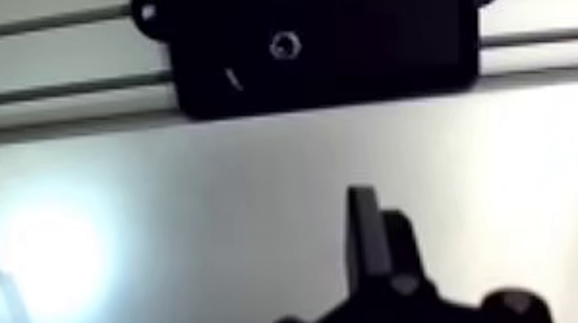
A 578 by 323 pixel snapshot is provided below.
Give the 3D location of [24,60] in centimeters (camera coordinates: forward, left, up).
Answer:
(49.1, 18.5, 6.9)

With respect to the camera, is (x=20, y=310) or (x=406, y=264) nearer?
(x=406, y=264)

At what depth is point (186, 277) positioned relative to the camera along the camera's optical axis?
56.3 centimetres

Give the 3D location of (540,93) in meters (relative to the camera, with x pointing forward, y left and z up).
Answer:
(0.491, -0.174, 0.046)

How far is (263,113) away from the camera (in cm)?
48.9

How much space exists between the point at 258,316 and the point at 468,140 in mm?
215

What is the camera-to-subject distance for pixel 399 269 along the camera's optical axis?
138 mm

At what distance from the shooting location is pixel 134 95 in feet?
1.65

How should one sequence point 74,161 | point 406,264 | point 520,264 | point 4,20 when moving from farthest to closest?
point 520,264, point 74,161, point 4,20, point 406,264

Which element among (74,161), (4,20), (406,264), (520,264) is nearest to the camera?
(406,264)

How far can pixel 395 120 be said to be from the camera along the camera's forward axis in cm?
50.1

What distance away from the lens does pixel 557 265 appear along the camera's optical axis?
558 millimetres

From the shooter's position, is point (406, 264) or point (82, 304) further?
point (82, 304)

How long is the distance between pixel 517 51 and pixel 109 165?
0.30 m

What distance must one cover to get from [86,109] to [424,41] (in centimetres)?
23.8

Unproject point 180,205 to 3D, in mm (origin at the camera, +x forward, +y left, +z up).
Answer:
(532, 78, -32)

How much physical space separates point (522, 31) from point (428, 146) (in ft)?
0.34

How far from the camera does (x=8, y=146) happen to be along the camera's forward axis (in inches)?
19.94

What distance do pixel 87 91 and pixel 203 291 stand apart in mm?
178

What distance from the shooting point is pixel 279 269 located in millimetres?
557

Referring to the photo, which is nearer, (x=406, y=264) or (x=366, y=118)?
(x=406, y=264)

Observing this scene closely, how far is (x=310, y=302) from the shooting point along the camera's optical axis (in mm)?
574

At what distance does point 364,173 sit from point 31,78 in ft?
0.80
